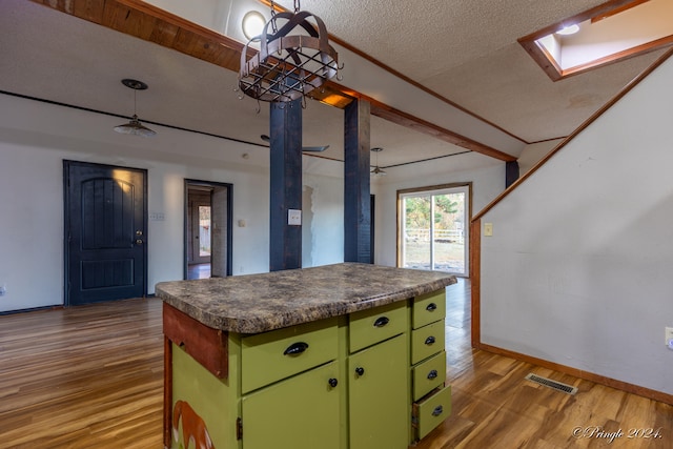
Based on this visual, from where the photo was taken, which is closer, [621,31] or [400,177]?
[621,31]

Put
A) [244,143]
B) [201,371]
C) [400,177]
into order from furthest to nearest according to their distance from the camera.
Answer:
1. [400,177]
2. [244,143]
3. [201,371]

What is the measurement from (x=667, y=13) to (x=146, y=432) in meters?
4.87

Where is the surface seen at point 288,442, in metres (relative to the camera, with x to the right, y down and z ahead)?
(-0.16, 0.73, 1.06)

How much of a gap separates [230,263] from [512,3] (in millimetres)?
5068

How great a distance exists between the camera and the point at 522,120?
4.59 m

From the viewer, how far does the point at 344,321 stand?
4.01 ft

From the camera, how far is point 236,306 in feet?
3.43

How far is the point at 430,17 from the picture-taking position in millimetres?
2305

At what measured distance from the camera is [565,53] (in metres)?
3.22

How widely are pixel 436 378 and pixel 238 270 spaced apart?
4.56 m

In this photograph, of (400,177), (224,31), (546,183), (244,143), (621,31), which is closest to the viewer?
(224,31)

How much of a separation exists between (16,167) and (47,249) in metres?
1.05

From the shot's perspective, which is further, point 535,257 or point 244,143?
point 244,143

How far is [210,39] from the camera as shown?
6.68 ft

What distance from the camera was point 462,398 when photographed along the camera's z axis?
2.02 m

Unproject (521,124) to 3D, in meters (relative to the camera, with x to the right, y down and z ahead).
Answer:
(2.79, -1.51, 4.78)

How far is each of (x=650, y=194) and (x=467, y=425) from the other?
1841 millimetres

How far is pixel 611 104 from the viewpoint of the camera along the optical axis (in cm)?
213

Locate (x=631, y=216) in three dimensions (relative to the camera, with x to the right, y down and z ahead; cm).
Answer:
(194, -6, 207)

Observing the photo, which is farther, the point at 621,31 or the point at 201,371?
the point at 621,31

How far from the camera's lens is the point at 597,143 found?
220cm

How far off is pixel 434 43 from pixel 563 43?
63.7 inches
